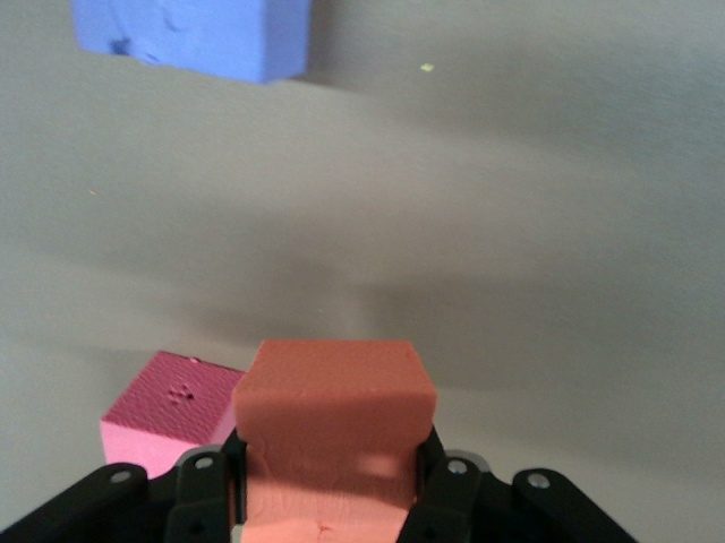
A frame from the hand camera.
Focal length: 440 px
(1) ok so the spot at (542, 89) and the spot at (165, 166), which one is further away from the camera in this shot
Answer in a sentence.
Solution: Checking the spot at (542, 89) against the spot at (165, 166), the farther from the camera turns out to be the spot at (165, 166).
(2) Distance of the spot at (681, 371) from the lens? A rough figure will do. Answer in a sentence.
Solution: From the lens, the spot at (681, 371) is about 24 centimetres away.
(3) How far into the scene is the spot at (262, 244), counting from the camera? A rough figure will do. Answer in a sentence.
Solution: The spot at (262, 244) sits 23 centimetres from the camera.
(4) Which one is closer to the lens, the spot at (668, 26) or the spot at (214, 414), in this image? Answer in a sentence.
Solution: Of the two, the spot at (668, 26) and the spot at (214, 414), the one nearest the camera is the spot at (668, 26).
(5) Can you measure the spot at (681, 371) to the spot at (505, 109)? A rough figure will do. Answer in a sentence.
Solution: The spot at (681, 371) and the spot at (505, 109) are 18 centimetres apart.
